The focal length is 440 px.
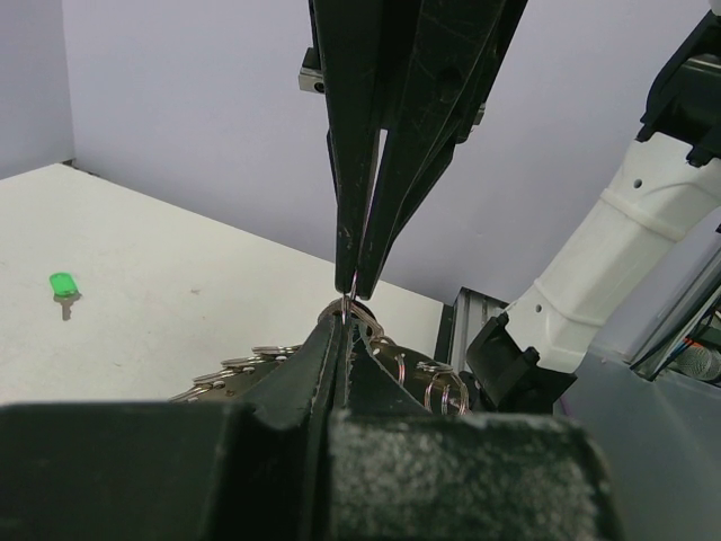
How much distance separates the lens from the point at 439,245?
27.82 inches

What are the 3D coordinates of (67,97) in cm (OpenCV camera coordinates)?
(-49.6, -30.3, 74.5)

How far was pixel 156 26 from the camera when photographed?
0.66 m

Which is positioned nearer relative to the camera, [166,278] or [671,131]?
[671,131]

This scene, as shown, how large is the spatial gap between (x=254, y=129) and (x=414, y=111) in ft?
2.02

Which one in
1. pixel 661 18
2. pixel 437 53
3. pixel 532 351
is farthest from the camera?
pixel 661 18

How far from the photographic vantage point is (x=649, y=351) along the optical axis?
65.3cm

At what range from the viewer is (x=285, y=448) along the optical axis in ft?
0.15

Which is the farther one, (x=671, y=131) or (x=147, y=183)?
(x=147, y=183)

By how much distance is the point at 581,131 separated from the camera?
0.58 meters

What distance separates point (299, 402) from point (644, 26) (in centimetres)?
62.9

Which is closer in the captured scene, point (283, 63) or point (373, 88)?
point (373, 88)

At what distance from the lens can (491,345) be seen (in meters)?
0.41

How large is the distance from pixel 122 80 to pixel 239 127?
0.703ft

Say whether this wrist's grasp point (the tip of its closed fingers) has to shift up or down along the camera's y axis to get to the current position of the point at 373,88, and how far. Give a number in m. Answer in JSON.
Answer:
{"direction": "up", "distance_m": 0.073}

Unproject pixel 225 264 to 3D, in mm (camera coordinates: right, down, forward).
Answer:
(-189, -16, 633)

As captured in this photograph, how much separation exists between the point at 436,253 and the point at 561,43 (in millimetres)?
329

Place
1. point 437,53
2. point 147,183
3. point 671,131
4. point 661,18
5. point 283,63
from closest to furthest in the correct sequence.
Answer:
1. point 437,53
2. point 671,131
3. point 661,18
4. point 283,63
5. point 147,183

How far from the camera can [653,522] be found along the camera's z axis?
453 millimetres

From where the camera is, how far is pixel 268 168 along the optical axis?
0.72 m

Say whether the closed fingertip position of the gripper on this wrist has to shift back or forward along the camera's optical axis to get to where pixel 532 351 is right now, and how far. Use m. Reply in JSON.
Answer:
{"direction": "forward", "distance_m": 0.223}

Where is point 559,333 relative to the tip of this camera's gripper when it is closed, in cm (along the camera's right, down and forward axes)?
(17.0, 3.0, 21.2)

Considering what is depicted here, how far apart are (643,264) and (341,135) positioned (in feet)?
0.97

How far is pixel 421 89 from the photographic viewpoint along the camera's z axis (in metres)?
0.13

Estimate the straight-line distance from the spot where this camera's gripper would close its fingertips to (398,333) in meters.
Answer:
0.46

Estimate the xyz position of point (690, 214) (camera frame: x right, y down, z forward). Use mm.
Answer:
(236, -43, 311)

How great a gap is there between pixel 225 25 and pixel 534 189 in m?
0.50
